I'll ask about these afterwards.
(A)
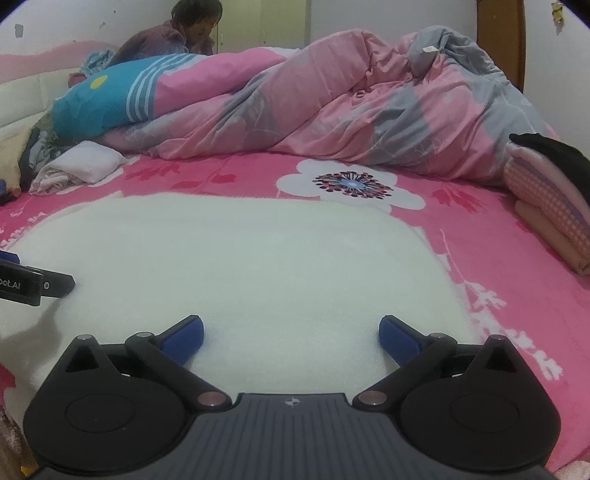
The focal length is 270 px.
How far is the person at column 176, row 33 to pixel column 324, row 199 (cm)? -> 107.0 centimeters
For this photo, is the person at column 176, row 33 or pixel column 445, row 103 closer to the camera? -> Pixel column 445, row 103
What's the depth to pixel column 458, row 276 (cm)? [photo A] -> 23.3 centimeters
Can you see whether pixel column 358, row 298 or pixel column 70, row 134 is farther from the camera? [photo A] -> Pixel column 70, row 134
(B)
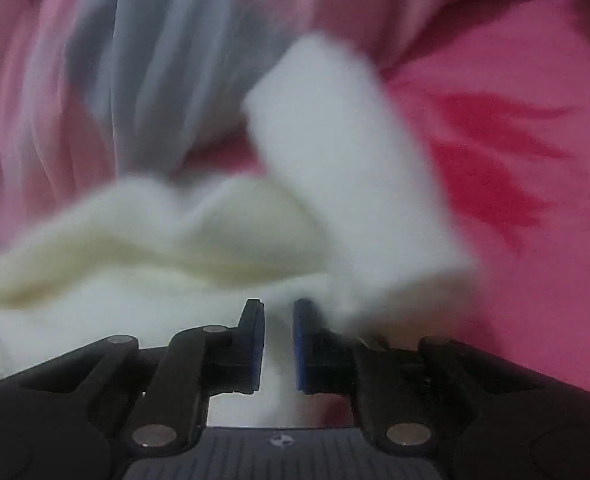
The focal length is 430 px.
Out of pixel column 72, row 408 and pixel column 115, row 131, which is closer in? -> Pixel column 72, row 408
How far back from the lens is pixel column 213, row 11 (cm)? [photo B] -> 19.6 centimeters
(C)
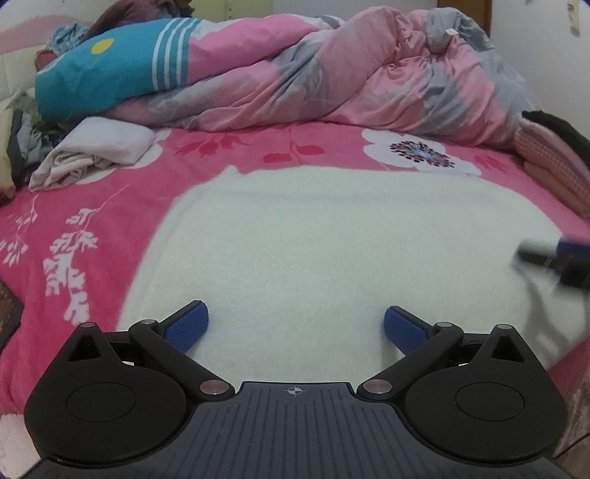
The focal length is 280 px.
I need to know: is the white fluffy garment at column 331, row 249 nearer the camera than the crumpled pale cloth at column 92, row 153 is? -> Yes
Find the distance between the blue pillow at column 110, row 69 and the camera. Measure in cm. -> 39.8 centimeters
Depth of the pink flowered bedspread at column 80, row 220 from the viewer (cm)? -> 25.5 centimeters
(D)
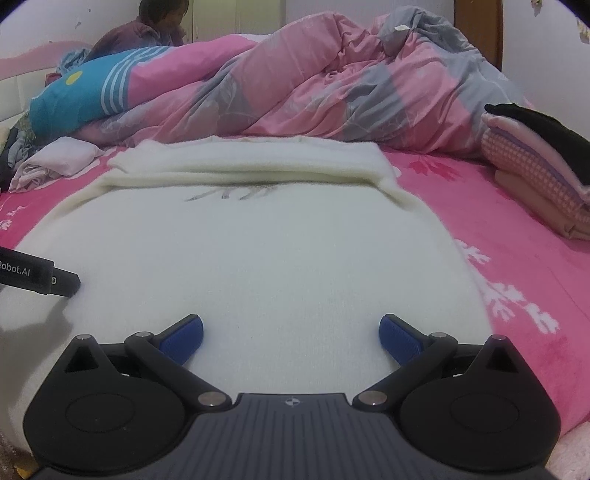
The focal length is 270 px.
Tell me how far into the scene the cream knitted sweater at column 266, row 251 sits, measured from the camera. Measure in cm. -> 20.0 centimeters
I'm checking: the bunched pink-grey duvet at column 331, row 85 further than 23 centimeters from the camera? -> Yes
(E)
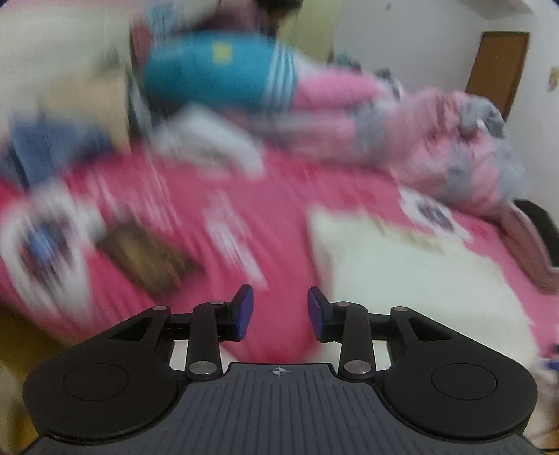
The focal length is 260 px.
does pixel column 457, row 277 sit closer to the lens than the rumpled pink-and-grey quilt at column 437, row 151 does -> Yes
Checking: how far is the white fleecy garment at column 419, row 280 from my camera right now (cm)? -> 39.5 centimeters
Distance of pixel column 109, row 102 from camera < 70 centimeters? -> Yes
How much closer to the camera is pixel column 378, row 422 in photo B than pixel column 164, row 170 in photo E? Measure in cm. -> 41.8 centimeters
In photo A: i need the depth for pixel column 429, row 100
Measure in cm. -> 46.0 centimeters
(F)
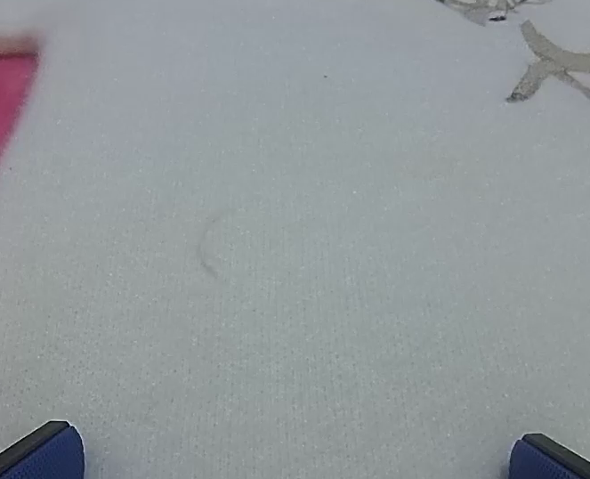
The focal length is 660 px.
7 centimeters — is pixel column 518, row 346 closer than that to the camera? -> No
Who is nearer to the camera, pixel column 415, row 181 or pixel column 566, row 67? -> Pixel column 415, row 181
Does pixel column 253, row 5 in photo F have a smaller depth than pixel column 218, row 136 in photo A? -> Yes
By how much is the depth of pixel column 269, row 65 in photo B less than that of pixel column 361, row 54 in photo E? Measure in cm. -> 180.5 centimeters
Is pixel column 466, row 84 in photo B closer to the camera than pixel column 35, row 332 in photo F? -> No
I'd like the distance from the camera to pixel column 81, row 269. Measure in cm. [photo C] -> 19.4 centimeters
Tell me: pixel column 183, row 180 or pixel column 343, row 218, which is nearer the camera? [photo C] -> Pixel column 343, row 218
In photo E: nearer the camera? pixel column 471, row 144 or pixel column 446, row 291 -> Pixel column 446, row 291
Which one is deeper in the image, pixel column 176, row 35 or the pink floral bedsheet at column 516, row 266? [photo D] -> Pixel column 176, row 35
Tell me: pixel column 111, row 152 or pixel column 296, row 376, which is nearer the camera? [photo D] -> Pixel column 296, row 376
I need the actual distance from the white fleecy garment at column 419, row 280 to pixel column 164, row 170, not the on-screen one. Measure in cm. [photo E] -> 52.1 centimeters
